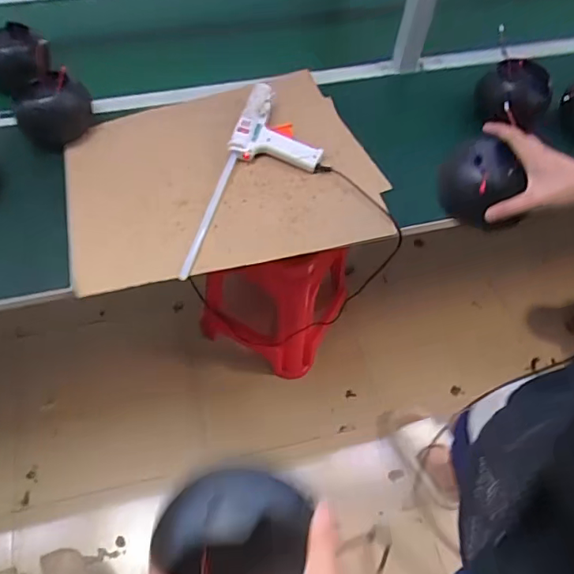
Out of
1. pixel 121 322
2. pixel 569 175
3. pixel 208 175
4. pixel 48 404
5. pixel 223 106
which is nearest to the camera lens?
pixel 569 175

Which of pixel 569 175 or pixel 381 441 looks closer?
pixel 569 175

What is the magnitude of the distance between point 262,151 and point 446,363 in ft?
3.157

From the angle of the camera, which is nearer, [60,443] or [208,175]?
[208,175]

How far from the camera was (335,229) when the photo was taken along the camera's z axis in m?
0.818

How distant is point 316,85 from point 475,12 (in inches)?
20.46

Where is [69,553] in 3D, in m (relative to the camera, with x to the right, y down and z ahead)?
(-0.448, 0.546, 1.030)

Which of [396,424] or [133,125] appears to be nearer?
[133,125]

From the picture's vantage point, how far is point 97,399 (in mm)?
1383

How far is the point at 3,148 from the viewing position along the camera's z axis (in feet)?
2.768

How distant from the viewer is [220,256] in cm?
77.4

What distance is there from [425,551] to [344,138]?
974 mm

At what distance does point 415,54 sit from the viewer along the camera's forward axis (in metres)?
1.031

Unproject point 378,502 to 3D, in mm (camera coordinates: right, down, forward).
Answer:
(229, 541, 1293)

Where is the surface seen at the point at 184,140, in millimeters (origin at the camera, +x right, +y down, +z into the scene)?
(-180, -256, 877)

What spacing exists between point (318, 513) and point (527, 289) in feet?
4.801

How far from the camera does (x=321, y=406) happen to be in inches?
56.95

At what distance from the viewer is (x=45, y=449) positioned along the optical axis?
129.5 centimetres

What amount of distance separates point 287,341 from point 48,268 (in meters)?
0.691

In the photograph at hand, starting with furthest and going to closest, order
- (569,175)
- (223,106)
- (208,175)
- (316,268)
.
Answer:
(316,268)
(223,106)
(208,175)
(569,175)

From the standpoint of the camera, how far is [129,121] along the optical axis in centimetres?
89.5

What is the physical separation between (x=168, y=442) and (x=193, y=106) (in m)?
0.851

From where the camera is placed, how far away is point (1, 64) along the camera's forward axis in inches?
36.07
